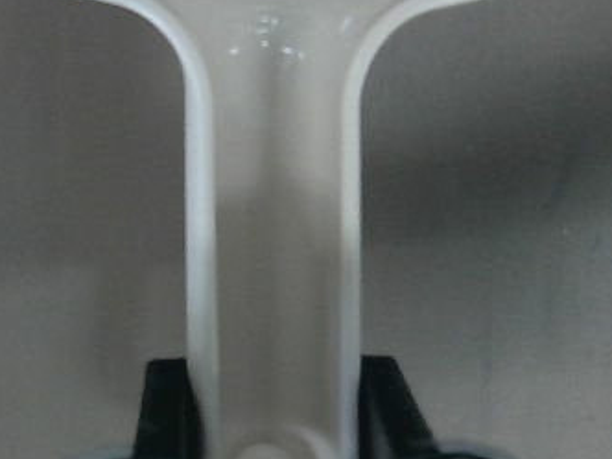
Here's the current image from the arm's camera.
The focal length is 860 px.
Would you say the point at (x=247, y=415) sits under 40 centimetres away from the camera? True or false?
True.
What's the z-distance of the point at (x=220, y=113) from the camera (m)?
0.151 metres, roughly.
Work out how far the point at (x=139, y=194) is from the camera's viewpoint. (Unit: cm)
I'd say 21.9 centimetres.
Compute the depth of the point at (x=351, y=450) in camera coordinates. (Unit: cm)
Somewhere near 15.1 centimetres.
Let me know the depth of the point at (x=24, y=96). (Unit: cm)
About 20.7 centimetres from the camera.
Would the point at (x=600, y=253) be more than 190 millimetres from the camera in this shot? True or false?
True.
